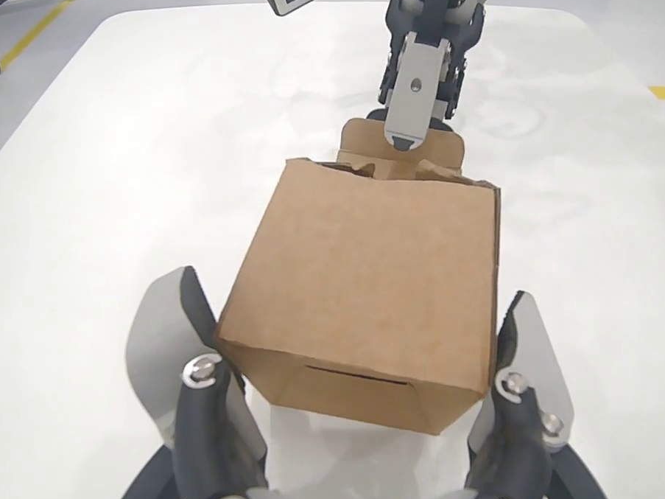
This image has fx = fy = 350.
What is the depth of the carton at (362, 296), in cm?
10.2
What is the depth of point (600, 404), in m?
0.171
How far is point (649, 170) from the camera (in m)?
0.266
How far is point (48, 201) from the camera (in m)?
0.238
